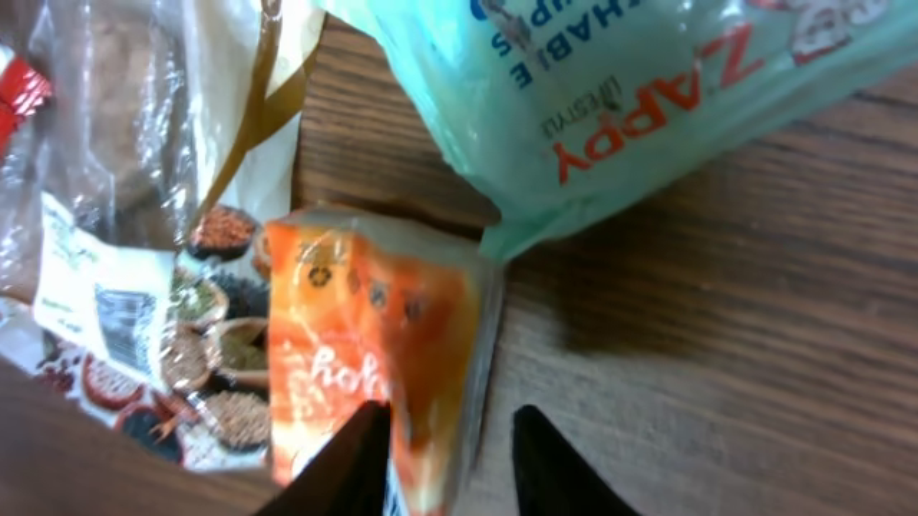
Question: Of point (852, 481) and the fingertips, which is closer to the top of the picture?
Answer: The fingertips are closer to the top edge than point (852, 481).

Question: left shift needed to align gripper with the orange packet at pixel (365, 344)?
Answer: yes

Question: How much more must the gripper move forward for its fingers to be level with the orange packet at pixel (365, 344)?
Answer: Roughly 1.2 centimeters ahead of the tips.

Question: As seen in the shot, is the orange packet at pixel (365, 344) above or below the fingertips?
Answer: The orange packet at pixel (365, 344) appears above the fingertips in the shot.

